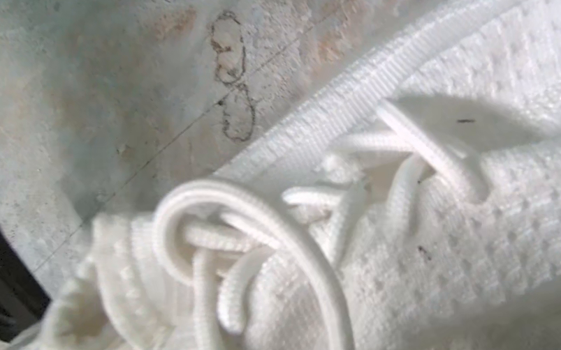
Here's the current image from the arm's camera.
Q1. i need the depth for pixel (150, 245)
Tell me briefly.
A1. In camera coordinates, pixel (150, 245) has a depth of 120mm.

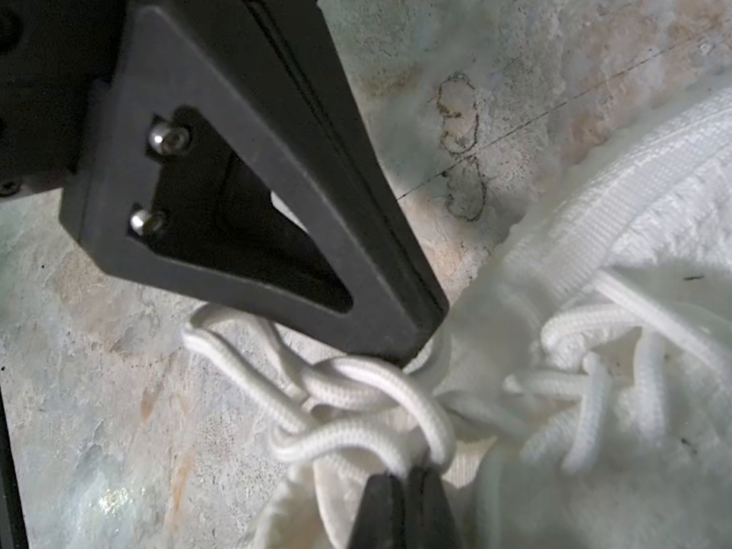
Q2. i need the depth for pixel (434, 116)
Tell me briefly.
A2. In camera coordinates, pixel (434, 116) has a depth of 198mm.

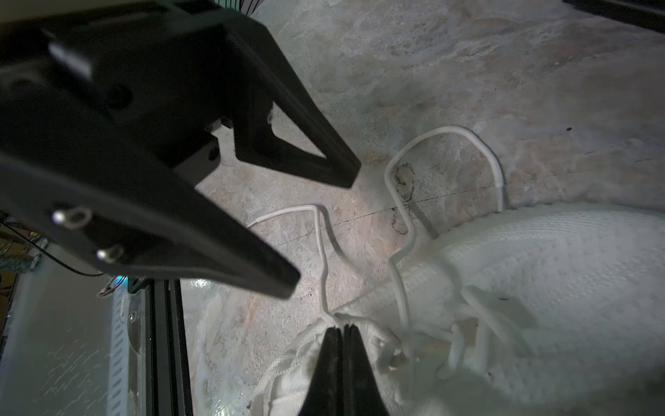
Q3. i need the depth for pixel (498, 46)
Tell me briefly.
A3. In camera coordinates, pixel (498, 46) has a depth of 202mm.

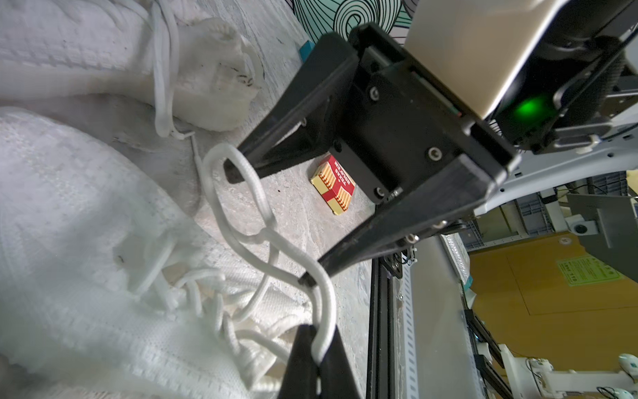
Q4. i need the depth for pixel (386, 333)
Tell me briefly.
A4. In camera coordinates, pixel (386, 333) has a depth of 338mm.

